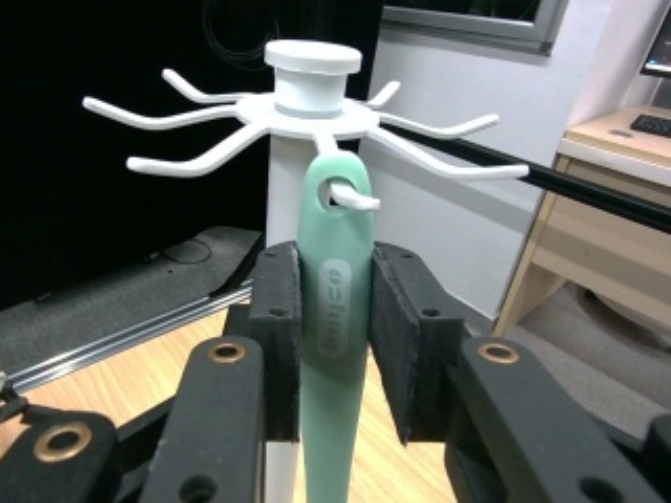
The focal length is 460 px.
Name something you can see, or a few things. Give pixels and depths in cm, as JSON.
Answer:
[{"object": "green spatula", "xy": [334, 315], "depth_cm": 10.4}]

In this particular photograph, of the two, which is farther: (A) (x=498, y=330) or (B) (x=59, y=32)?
(A) (x=498, y=330)

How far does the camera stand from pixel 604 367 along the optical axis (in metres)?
1.62

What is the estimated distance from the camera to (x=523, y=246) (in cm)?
149.6

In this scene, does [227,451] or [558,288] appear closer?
[227,451]

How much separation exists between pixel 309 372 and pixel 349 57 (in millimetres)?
80

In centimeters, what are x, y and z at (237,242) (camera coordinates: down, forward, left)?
(-4.3, 205.4, 44.8)

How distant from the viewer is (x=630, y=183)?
4.040 ft

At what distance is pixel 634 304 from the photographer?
1338 millimetres

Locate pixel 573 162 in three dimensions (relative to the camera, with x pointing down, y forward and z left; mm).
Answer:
(-246, 1315, -652)

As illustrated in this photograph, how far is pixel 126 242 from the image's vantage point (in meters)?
1.56

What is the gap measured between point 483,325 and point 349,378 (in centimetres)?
165.5

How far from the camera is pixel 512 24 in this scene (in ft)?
4.18

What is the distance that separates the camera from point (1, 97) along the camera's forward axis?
1072mm

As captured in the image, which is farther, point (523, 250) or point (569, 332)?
point (569, 332)

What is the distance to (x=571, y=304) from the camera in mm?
1911

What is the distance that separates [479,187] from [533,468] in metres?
1.55

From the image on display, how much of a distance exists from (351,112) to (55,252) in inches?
60.70
